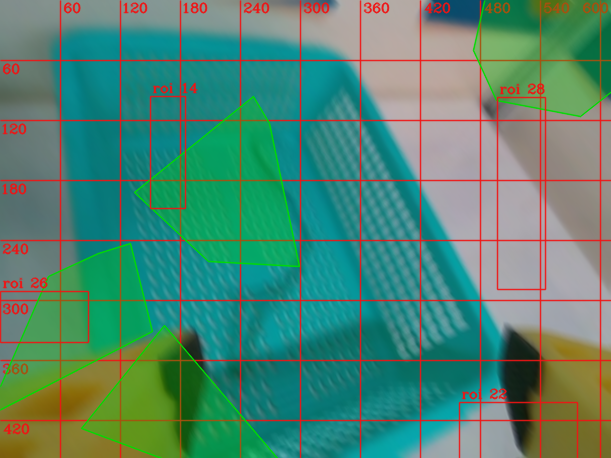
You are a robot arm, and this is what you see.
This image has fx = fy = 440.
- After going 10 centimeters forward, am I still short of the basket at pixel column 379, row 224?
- yes
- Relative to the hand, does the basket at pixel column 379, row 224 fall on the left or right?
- To bring the tool in line with the basket at pixel column 379, row 224, nudge it right.
